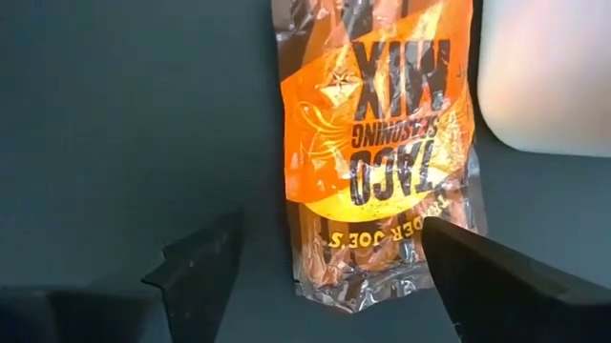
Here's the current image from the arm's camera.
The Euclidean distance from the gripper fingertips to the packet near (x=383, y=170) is 27 mm.
